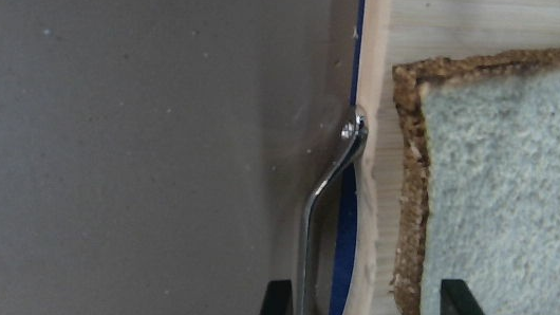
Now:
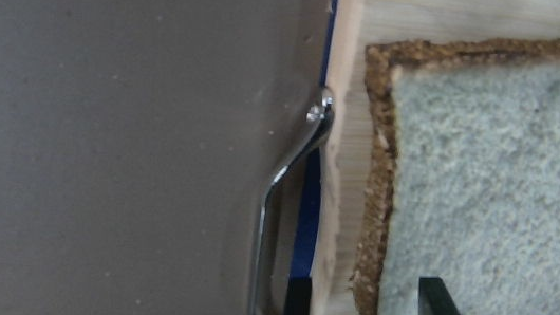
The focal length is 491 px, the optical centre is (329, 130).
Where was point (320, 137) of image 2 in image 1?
[355, 152]
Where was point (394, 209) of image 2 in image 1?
[430, 214]
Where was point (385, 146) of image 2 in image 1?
[417, 156]
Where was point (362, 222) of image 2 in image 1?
[400, 228]
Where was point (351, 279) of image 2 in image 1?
[392, 283]
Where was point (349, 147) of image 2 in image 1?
[382, 159]
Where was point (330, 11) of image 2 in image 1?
[356, 36]
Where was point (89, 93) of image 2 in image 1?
[146, 127]
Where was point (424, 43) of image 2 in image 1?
[444, 60]
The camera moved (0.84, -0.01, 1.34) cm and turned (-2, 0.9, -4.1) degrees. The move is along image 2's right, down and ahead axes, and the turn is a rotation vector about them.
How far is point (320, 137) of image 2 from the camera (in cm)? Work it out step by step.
Match in image 1: (355, 152)
Lens distortion: small
Corrected for the turn = (355, 152) rotated by (2, -0.9, 4.1) degrees = (346, 136)
Shift in x = 346 - 320 = 26 px
Pixels from centre = 346 - 329 = 17 px
Depth = (focal length × move right - pixels from centre × move ahead) / shift = (491 × 0.84 - 17 × 1.34) / 26 = (412.44 - 22.78) / 26 = 389.66 / 26 = 15.0 cm
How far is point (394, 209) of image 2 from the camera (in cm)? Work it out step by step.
Match in image 1: (430, 214)
Lens distortion: small
Corrected for the turn = (430, 214) rotated by (2, -0.9, 4.1) degrees = (416, 203)
Shift in x = 416 - 394 = 22 px
Pixels from centre = 416 - 329 = 87 px
Depth = (focal length × move right - pixels from centre × move ahead) / shift = (491 × 0.84 - 87 × 1.34) / 22 = (412.44 - 116.58) / 22 = 295.86 / 22 = 13.4 cm
